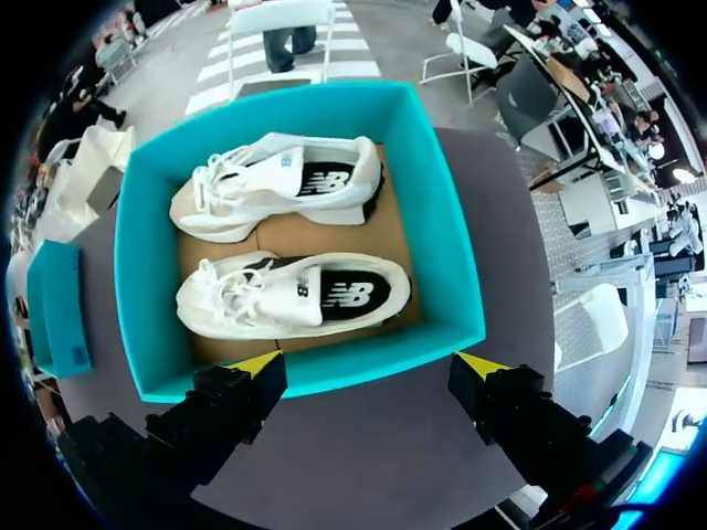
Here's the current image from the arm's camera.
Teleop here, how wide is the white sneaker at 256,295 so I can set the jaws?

0.076 m

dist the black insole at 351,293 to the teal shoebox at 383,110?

0.240 m

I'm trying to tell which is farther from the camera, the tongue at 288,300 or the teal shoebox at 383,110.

the teal shoebox

